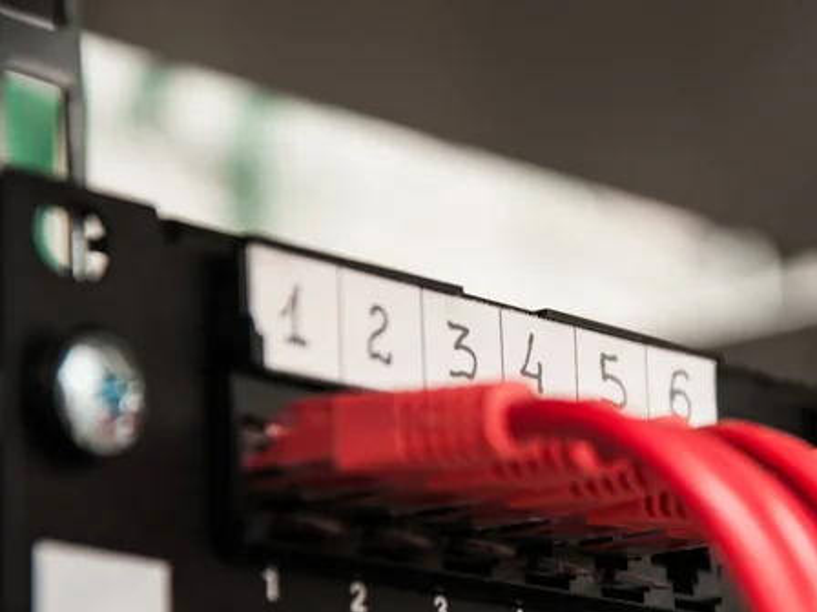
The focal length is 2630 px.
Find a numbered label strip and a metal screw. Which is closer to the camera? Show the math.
Numbered label strip: pixel (455, 341), depth ≈ 28.9 cm
Metal screw: pixel (99, 394), depth ≈ 25.2 cm
Depths: 25.2 < 28.9
Closer to the camera: metal screw
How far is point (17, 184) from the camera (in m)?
0.253
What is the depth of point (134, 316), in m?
0.259
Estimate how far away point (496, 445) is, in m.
0.251
